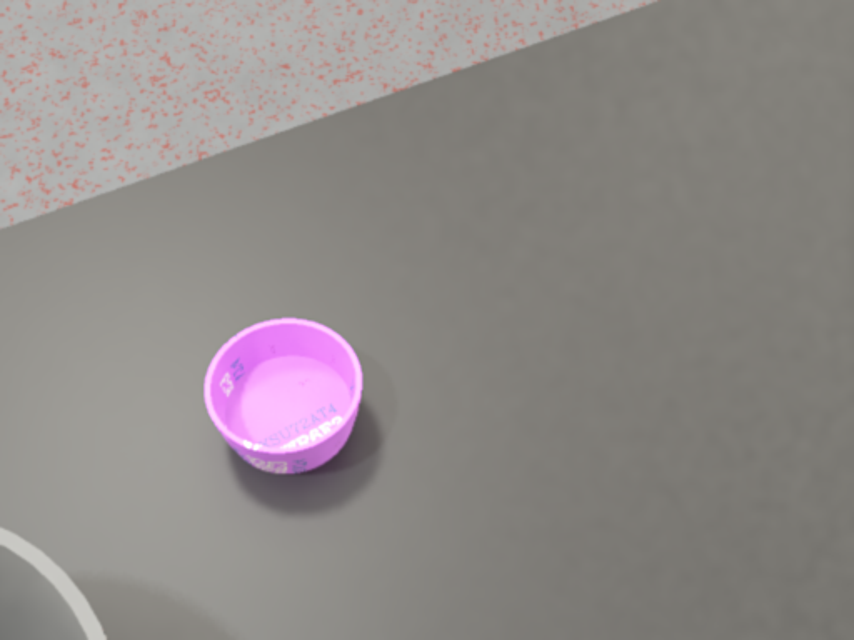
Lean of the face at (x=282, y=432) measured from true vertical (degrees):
90
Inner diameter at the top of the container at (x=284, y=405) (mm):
60
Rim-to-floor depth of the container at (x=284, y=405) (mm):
21
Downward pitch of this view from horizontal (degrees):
55
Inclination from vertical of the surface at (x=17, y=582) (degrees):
8
